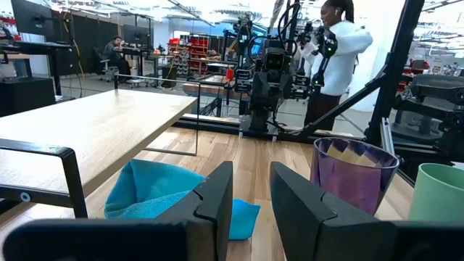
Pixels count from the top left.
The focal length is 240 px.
Measuring how far the purple tumbler is from the green cup, with the tape's end hooked on the green cup, which way does the tape run across the photo: left or right? Answer: left
If this photo were mirrored horizontally, would the green cup appear to the right or left of the purple tumbler? Answer: left
Which side of the light blue cloth at 160,199 do I nudge, right or left, so it ends up farther from the middle of the image? Answer: right
